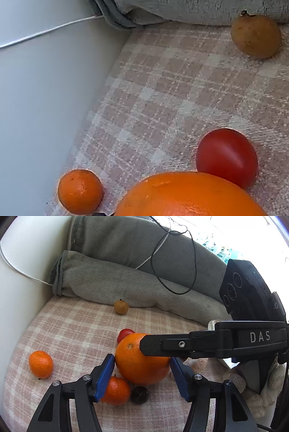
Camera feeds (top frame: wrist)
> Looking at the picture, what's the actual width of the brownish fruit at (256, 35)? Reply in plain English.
The brownish fruit at (256, 35): about 1.2 inches.
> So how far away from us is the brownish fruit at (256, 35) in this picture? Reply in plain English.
Depth: 6.6 inches.
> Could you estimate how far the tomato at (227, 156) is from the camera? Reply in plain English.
I'd say 6.0 inches.
